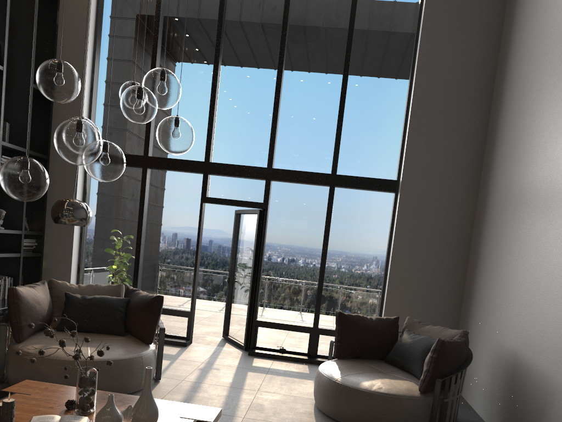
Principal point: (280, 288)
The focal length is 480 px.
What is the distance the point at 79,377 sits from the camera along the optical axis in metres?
2.94

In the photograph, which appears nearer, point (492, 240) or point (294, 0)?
point (492, 240)

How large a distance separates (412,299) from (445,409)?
7.26ft

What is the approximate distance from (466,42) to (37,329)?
585 centimetres

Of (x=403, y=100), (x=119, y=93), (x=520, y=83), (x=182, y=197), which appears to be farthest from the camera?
(x=182, y=197)

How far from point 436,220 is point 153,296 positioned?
359 cm

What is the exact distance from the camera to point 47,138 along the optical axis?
6464 mm

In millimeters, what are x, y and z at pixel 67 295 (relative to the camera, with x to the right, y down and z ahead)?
(-2215, 63, 4978)

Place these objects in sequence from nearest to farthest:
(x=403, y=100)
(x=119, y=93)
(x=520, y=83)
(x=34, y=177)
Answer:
(x=34, y=177), (x=119, y=93), (x=520, y=83), (x=403, y=100)

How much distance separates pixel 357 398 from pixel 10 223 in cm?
492

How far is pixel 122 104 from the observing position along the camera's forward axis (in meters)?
2.42

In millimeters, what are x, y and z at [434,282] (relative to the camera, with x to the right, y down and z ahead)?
(1956, -91, 6125)

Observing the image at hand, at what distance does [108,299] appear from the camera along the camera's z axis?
5.01m

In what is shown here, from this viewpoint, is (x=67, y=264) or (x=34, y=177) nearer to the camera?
(x=34, y=177)

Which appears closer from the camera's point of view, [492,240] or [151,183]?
[492,240]

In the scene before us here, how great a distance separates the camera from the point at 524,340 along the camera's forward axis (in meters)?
4.10

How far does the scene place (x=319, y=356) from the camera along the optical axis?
259 inches

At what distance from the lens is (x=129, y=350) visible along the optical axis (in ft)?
14.7

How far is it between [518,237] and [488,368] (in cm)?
136

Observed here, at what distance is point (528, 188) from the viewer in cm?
443

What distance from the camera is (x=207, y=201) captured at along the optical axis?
21.4ft

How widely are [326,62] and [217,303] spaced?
6256 mm

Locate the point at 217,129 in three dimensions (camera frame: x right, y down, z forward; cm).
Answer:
(-87, -217, 652)
